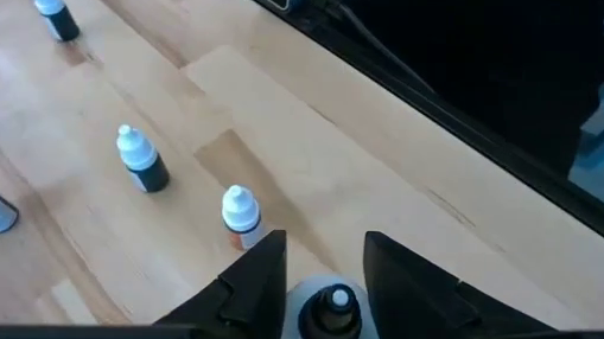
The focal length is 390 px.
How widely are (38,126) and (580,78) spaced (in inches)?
28.22

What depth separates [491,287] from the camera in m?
0.199

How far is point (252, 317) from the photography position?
0.060 m

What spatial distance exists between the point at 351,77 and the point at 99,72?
0.187 metres

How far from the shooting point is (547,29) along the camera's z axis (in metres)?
0.600

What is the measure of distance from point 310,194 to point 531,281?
0.128 meters

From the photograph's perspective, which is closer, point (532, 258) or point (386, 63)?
point (532, 258)

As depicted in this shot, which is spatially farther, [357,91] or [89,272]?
[357,91]

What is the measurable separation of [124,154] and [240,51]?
137mm

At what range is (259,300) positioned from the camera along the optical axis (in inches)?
2.58

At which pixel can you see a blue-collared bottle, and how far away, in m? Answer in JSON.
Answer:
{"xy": [326, 326], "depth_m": 0.096}

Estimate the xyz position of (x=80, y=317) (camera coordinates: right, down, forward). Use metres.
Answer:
(-0.112, 0.074, 0.187)

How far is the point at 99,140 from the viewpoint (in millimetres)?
249

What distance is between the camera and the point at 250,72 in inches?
11.26

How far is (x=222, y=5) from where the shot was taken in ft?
1.089

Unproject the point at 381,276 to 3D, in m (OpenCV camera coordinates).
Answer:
(0.019, 0.025, 0.090)

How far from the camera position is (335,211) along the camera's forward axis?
22.3 cm

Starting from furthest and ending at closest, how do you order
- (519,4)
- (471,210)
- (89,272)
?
(519,4), (471,210), (89,272)
